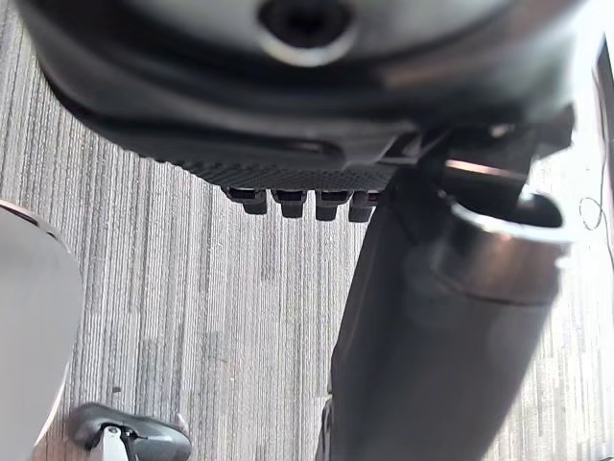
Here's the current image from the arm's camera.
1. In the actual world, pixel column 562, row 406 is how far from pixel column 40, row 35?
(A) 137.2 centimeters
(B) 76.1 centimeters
A
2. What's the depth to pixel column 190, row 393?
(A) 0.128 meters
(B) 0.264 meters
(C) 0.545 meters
C
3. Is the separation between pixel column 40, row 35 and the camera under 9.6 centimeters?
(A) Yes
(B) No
A
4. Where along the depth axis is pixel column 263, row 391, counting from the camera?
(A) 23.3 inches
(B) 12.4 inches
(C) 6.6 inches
A
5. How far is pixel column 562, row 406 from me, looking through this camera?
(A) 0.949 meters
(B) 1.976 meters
A
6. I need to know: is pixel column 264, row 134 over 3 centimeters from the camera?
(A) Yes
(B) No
A
